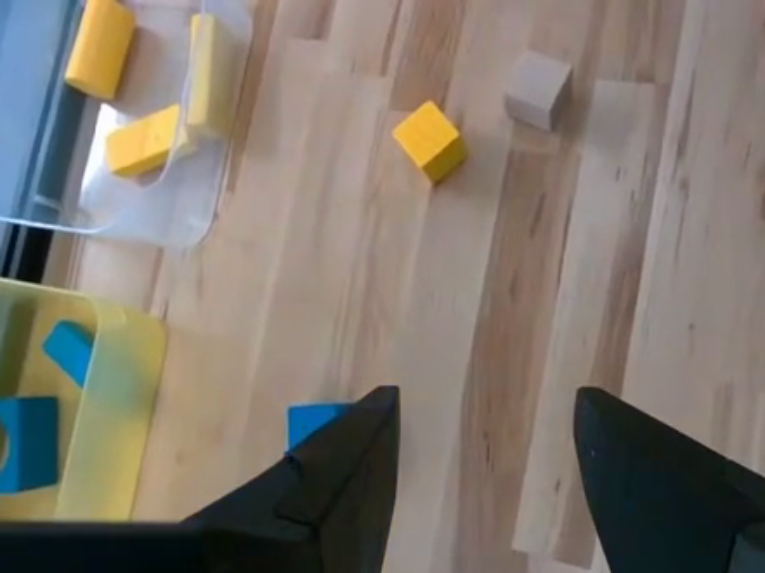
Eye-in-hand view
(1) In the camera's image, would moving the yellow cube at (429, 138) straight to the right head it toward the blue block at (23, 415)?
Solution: no
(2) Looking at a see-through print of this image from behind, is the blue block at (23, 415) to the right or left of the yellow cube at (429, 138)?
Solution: right
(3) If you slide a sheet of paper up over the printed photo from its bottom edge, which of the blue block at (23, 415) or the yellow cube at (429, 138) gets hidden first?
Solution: the blue block
